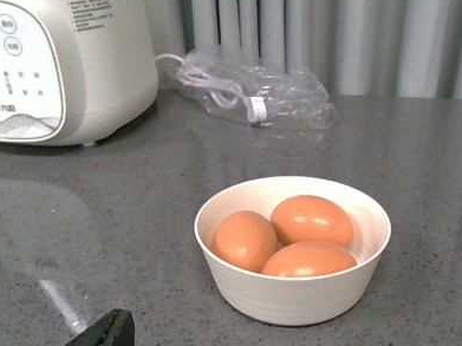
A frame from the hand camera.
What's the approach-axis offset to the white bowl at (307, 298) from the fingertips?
11.9 cm
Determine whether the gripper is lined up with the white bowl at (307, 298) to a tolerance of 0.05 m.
no
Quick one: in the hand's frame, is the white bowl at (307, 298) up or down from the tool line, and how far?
down: 9.1 cm
